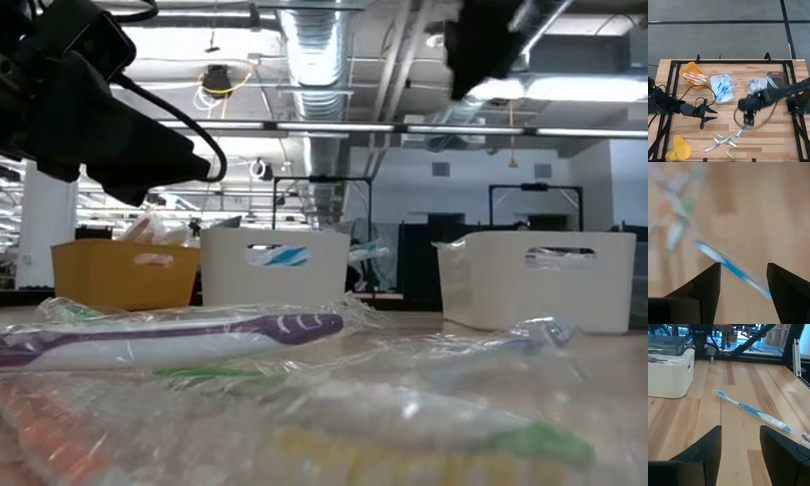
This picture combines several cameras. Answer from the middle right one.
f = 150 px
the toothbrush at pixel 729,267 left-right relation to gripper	Left
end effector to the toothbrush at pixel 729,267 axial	14 centimeters
